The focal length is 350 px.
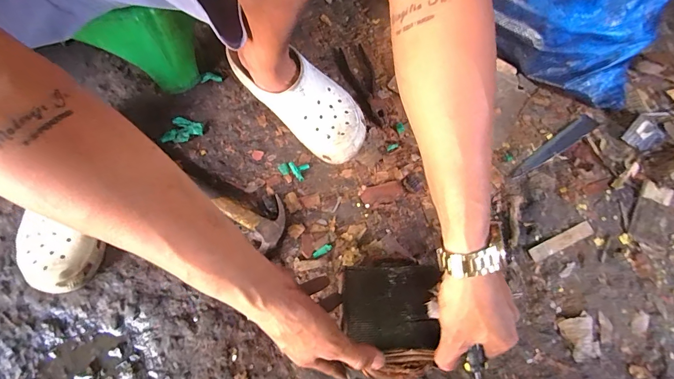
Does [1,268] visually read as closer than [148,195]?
No

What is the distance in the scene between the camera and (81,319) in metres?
0.467

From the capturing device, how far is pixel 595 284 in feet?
1.588

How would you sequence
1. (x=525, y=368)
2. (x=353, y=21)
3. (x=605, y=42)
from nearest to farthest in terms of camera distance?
(x=525, y=368) → (x=605, y=42) → (x=353, y=21)

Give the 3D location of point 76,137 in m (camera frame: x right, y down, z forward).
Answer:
(-0.179, -0.036, 0.240)

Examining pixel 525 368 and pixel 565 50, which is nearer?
pixel 525 368

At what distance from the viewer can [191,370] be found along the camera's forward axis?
0.440 metres

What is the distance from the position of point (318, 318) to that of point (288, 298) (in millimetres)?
33

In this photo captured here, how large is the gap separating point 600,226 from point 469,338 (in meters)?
0.347

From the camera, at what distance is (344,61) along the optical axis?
0.639 metres

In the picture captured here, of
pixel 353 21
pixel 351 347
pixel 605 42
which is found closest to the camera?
pixel 351 347

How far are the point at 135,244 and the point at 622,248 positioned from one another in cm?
61.5

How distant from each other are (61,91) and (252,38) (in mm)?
258

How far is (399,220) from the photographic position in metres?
0.528

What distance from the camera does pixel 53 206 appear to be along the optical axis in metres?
0.235

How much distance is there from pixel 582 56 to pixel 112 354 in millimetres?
824

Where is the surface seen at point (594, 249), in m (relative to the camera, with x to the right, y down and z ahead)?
(0.371, 0.086, 0.504)

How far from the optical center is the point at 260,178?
21.70 inches

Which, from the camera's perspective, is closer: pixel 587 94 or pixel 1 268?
pixel 1 268

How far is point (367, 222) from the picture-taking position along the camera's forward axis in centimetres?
52.7

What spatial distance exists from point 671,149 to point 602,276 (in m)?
0.256

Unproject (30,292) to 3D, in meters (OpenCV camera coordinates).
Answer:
(-0.417, 0.140, 0.474)

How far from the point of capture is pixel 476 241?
0.293 metres
